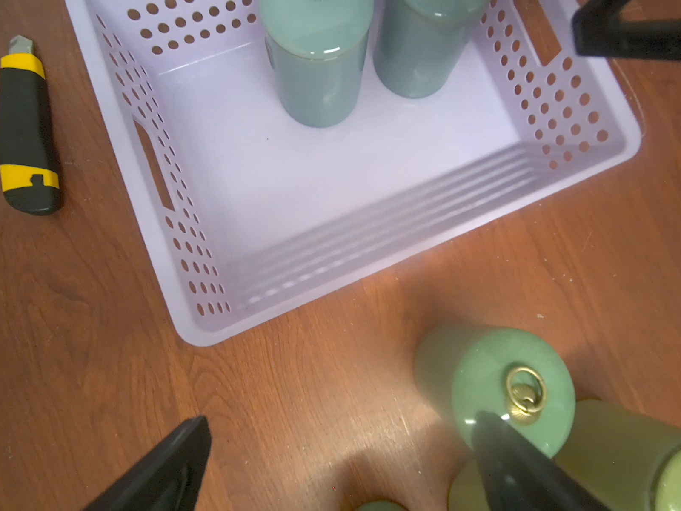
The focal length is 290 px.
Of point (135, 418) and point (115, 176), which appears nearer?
point (135, 418)

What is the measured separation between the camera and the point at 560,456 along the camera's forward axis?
242mm

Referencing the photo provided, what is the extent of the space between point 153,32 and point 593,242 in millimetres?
437

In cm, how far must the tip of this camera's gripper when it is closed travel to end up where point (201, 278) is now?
15.6

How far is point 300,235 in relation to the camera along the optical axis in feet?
0.866

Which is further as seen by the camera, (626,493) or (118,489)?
(626,493)

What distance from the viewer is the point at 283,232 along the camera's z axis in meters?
0.264

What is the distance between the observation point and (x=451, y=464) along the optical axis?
9.69 inches

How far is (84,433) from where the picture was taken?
0.239 meters

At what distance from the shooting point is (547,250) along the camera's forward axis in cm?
27.3

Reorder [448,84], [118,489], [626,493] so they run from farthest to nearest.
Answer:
1. [448,84]
2. [626,493]
3. [118,489]

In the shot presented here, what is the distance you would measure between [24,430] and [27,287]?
111 mm

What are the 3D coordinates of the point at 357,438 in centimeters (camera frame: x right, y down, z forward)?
(1.5, 14.9, 24.6)

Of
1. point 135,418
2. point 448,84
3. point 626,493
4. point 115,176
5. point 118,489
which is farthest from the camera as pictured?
point 448,84

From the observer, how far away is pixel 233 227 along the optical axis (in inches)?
10.34

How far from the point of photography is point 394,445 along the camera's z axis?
247 millimetres

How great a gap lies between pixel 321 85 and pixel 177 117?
14.7cm

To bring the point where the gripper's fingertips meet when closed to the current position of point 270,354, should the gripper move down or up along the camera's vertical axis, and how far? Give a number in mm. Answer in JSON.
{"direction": "down", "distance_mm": 30}

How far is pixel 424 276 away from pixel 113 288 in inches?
10.93

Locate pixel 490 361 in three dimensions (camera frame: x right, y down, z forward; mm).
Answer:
(92, 60, 172)

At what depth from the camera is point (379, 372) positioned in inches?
10.00

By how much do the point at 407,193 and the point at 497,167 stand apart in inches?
3.70

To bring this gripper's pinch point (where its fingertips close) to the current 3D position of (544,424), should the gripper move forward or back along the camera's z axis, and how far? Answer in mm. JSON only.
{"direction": "forward", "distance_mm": 71}

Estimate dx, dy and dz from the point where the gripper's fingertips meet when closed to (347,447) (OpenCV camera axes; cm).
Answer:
(0.4, 10.4, 15.1)

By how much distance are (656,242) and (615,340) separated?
0.335 ft

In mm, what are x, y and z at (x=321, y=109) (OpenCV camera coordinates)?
(-16, -119, 252)

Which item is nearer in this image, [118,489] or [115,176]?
[118,489]
